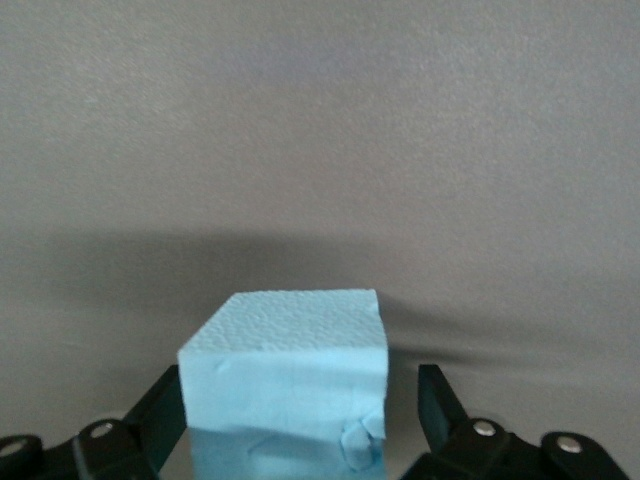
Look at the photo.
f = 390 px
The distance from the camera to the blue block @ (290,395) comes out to 4 inches.
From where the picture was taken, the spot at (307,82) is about 6 inches away.
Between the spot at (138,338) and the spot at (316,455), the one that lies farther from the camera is the spot at (138,338).
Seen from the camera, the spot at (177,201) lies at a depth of 6 inches.
